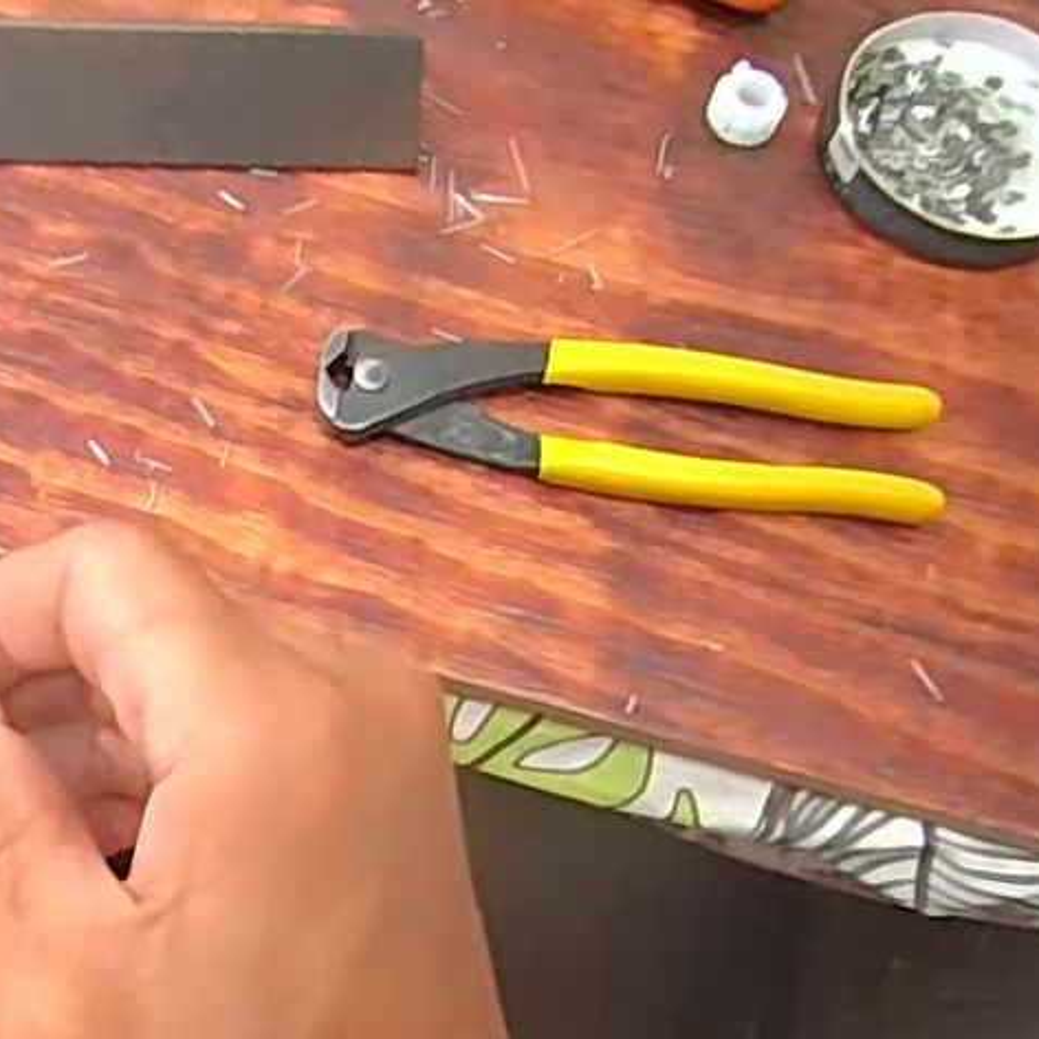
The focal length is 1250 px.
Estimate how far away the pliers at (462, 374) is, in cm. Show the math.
Edge pixels: (317, 411), (941, 490)
Real size across the view ≈ 17.0 cm
Size in pixels = √((941 − 317)² + (490 − 411)²) = 629 px
Depth = focal length × real size ÷ size in pixels = 1250 × 17.0 ÷ 629 = 33.8 cm
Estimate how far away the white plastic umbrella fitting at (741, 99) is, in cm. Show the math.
Edge pixels: (764, 69), (727, 144)
Real size across the view ≈ 2.5 cm
Size in pixels = √((764 − 727)² + (144 − 69)²) = 84 px
Depth = focal length × real size ÷ size in pixels = 1250 × 2.5 ÷ 84 = 37.2 cm
